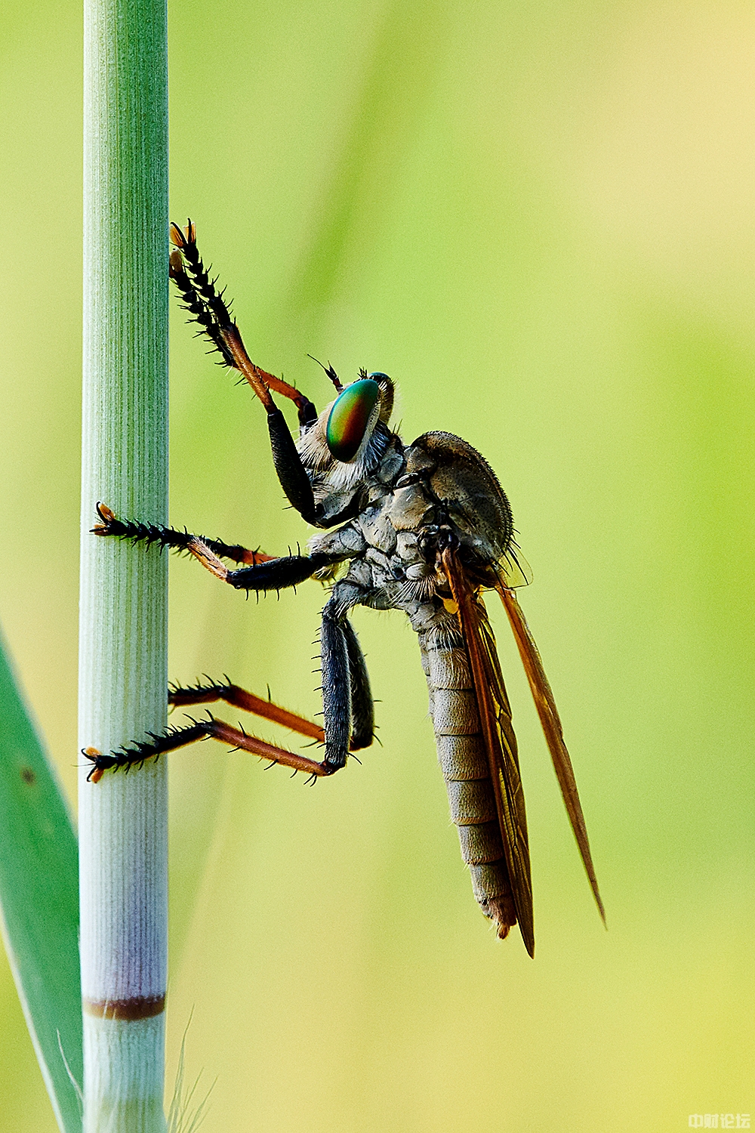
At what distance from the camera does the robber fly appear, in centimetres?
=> Depth: 5.6 centimeters.
